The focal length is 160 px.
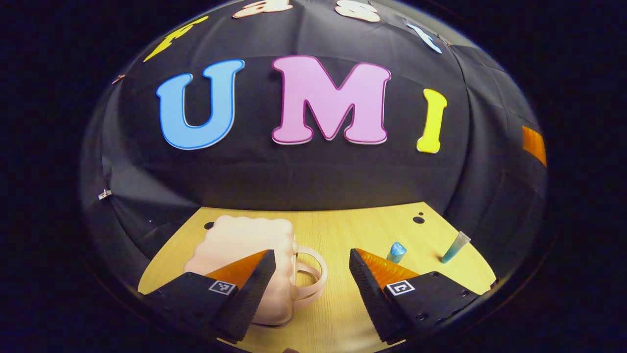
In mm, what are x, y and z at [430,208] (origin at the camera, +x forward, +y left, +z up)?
(598, -578, -163)

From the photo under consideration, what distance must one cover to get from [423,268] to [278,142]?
0.63 meters

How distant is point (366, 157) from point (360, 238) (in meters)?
0.31

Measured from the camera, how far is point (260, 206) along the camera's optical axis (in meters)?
0.62

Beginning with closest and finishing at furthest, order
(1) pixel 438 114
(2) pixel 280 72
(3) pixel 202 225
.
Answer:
(2) pixel 280 72
(1) pixel 438 114
(3) pixel 202 225

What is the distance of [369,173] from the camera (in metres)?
0.52

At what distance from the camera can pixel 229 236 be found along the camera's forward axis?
11.32 inches

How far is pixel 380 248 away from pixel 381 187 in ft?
0.85

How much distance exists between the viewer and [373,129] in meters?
0.42

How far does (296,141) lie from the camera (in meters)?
0.43

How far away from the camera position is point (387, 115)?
15.86 inches

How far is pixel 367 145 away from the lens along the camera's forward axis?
17.93 inches

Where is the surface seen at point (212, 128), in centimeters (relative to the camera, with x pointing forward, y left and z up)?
(37.2, 29.4, 16.9)

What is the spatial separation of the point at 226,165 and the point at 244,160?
0.08m

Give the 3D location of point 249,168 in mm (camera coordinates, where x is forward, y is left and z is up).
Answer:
(485, 208, 39)

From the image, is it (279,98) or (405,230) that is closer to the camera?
(279,98)

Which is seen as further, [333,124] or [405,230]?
[405,230]

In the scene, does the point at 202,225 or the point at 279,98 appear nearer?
the point at 279,98

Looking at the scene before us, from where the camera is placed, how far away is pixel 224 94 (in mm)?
329

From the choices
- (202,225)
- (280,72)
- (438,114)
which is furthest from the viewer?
(202,225)

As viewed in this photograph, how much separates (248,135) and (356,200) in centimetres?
47.2

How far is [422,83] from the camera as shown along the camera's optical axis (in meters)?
0.34

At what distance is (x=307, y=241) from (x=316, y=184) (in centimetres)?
22.7
